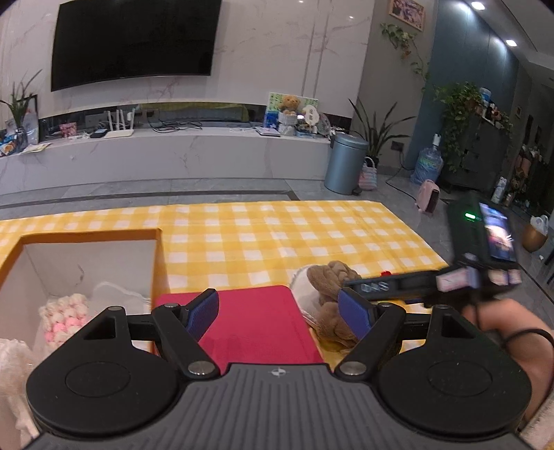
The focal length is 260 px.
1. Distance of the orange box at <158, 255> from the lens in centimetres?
About 25 centimeters
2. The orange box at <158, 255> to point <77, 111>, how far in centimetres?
About 193 centimeters
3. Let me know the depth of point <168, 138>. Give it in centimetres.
About 145 centimeters
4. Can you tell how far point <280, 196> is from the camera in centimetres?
About 162 centimeters
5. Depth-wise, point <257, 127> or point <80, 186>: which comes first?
Point <80, 186>
